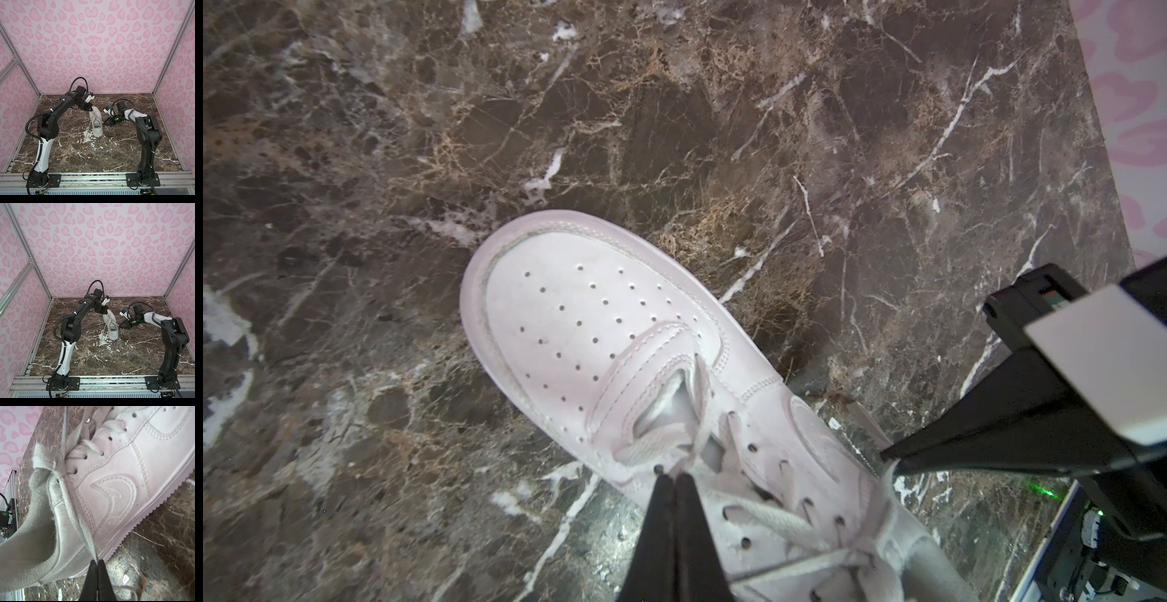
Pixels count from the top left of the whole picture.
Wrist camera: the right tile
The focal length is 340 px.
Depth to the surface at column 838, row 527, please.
The surface at column 838, row 527 sits about 12.4 centimeters away.
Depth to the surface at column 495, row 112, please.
The surface at column 495, row 112 sits about 16.2 centimeters away.
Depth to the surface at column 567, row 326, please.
The surface at column 567, row 326 sits about 13.6 centimeters away.
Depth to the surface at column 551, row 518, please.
The surface at column 551, row 518 sits about 17.5 centimeters away.
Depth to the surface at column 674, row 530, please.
The surface at column 674, row 530 sits about 7.2 centimeters away.
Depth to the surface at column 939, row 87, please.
The surface at column 939, row 87 sits about 27.8 centimeters away.
